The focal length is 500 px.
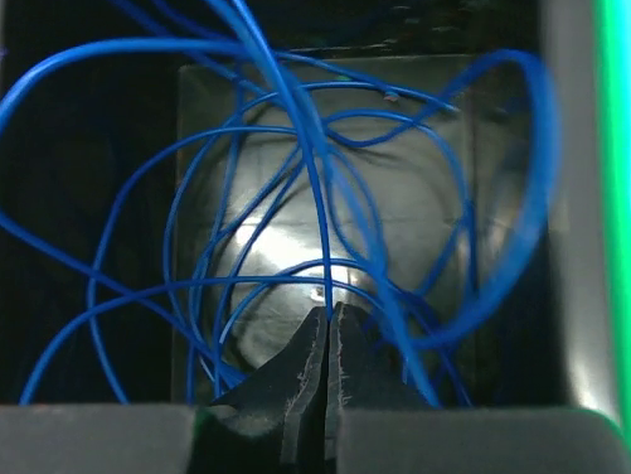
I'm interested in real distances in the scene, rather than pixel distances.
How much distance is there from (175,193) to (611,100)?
141 mm

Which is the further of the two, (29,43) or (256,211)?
(256,211)

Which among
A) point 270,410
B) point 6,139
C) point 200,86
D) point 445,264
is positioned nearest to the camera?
point 270,410

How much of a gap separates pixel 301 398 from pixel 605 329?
52mm

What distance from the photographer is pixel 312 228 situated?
174 mm

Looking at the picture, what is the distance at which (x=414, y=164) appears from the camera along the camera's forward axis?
173 mm

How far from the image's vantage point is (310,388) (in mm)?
84

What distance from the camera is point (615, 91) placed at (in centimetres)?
8.5

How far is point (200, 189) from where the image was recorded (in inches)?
7.16

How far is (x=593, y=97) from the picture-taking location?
0.086 metres

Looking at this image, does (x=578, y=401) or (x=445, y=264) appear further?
(x=445, y=264)

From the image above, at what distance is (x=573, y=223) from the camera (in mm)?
84

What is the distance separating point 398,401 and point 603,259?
0.043m

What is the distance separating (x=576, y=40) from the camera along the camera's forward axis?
0.290 feet

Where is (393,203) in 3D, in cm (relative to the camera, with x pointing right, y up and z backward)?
(2.7, 1.2, -17.2)

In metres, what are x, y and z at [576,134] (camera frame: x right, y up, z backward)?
(0.047, 0.018, -0.086)

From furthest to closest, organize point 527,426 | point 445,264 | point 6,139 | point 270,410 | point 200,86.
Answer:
point 200,86
point 445,264
point 6,139
point 270,410
point 527,426

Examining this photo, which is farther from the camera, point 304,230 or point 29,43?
point 304,230

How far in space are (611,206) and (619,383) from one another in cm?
3.0

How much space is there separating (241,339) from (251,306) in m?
0.012

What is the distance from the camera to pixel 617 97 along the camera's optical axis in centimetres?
8.5

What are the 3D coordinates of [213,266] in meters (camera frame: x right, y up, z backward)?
(-0.036, -0.010, -0.177)

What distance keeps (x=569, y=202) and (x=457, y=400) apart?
0.298ft
